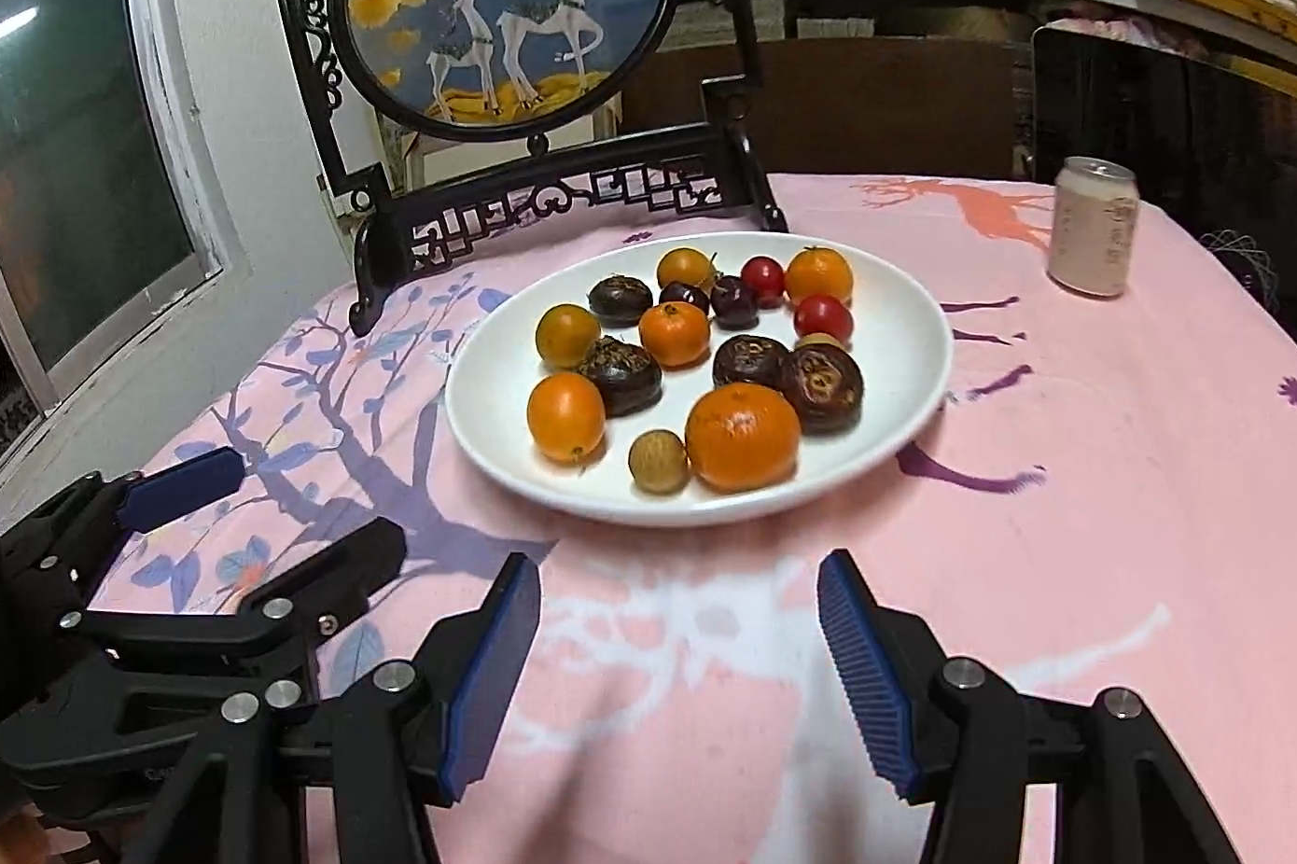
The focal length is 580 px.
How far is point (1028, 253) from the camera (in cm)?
38.2
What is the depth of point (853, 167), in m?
1.043
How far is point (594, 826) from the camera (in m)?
0.138
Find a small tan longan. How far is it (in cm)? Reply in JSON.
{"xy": [657, 461], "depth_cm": 22.2}
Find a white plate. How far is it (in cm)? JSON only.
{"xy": [914, 359], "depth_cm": 26.3}
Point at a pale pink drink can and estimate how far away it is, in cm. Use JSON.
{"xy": [1094, 228], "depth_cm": 29.3}
